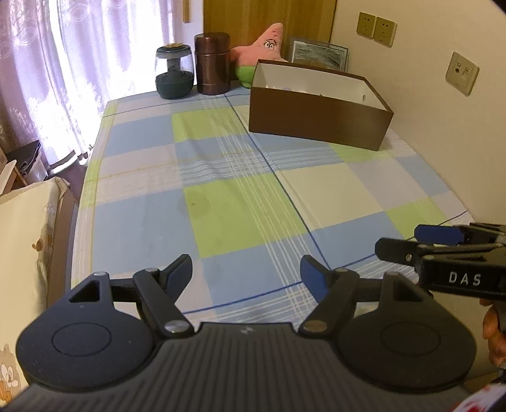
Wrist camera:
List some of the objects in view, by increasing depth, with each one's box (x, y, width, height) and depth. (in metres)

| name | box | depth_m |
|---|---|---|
| bed | [72, 87, 400, 239] | 0.425 |
| brown box | [249, 60, 144, 91] | 0.466 |
| beige wall socket | [373, 17, 24, 30] | 0.492 |
| beige wall socket | [356, 12, 20, 26] | 0.542 |
| brown metal canister | [194, 32, 36, 63] | 0.576 |
| glass jar | [155, 43, 39, 56] | 0.599 |
| pink starfish plush toy | [231, 23, 56, 65] | 0.647 |
| picture frame | [288, 37, 61, 35] | 0.703 |

